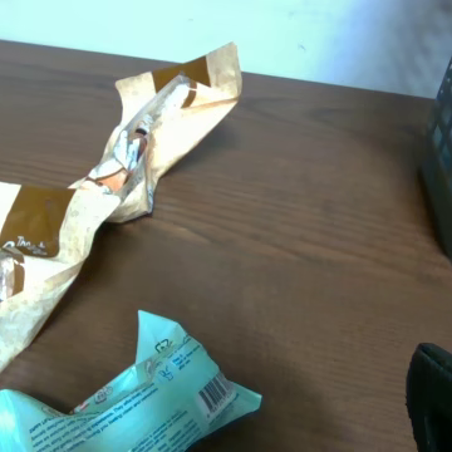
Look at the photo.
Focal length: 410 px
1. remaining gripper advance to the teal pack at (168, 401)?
Around 6.3 cm
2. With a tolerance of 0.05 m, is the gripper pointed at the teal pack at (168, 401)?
No
